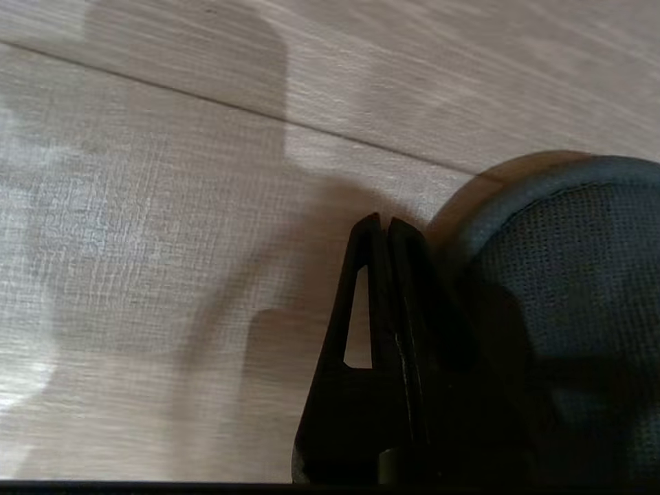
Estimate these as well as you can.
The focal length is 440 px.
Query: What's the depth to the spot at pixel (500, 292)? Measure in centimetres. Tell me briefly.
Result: 12.3cm or so.
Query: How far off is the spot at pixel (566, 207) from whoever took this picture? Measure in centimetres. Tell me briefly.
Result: Somewhere near 12.5cm.
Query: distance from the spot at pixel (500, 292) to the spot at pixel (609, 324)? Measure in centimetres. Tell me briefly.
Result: Just about 3.4cm.
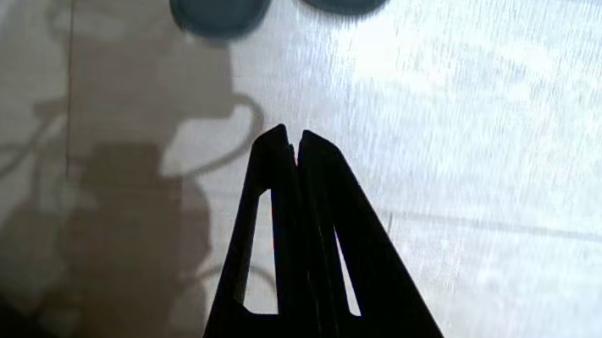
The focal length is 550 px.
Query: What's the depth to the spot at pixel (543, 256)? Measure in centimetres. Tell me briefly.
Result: 50.3cm or so.
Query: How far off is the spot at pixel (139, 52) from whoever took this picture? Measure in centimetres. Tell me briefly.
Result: Somewhere near 43.0cm.
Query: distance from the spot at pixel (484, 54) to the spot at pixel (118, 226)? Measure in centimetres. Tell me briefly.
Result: Just about 33.9cm.
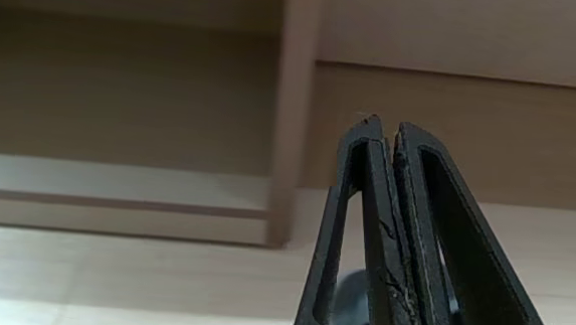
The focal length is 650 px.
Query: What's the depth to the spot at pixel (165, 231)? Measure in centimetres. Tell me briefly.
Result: 96.2cm or so.
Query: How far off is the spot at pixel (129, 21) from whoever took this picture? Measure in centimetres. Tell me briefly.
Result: Somewhere near 125.8cm.
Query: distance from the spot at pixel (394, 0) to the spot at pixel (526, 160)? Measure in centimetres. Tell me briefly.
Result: Just about 40.1cm.
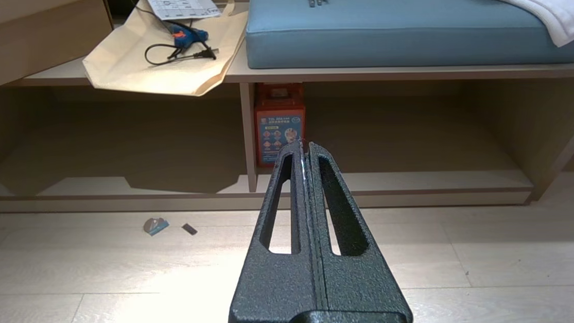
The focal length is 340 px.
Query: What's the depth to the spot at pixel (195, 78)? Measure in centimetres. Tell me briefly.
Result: 66.7cm or so.
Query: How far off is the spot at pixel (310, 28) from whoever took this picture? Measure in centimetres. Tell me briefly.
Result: Somewhere near 66.9cm.
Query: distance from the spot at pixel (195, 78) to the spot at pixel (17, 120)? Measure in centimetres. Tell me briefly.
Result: Just about 80.5cm.
